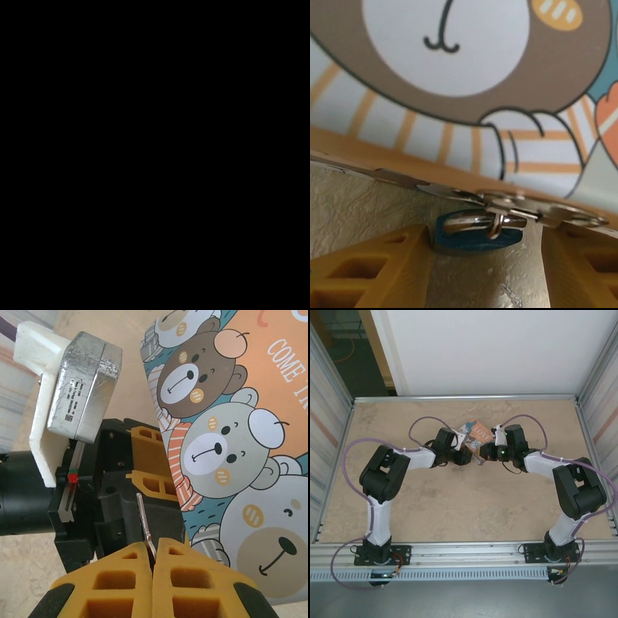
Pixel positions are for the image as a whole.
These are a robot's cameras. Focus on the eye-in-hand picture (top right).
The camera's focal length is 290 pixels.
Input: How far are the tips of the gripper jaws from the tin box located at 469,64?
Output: 6.8 cm.
